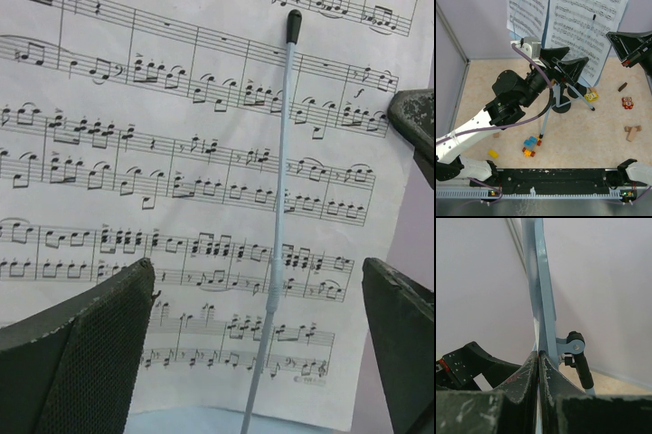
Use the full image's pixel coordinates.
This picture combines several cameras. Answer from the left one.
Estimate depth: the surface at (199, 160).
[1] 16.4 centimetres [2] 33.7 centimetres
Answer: 1
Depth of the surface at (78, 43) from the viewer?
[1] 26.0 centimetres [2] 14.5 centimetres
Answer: 2
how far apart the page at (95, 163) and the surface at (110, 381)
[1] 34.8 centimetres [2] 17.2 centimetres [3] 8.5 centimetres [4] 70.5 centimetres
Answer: 3
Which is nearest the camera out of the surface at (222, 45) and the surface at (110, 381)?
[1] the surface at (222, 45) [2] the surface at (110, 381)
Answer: 2
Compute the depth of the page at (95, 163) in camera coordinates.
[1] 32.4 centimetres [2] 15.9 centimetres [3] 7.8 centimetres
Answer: 2
